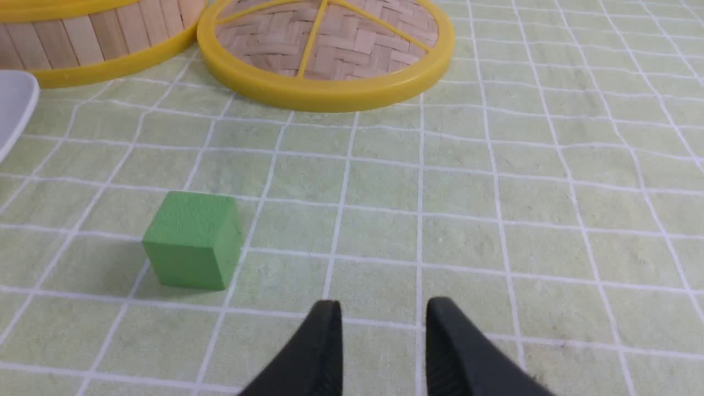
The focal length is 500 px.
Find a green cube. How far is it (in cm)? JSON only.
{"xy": [193, 238], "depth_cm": 23.2}
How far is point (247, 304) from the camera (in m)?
0.248
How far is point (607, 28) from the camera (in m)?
0.490
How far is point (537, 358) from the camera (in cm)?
23.4
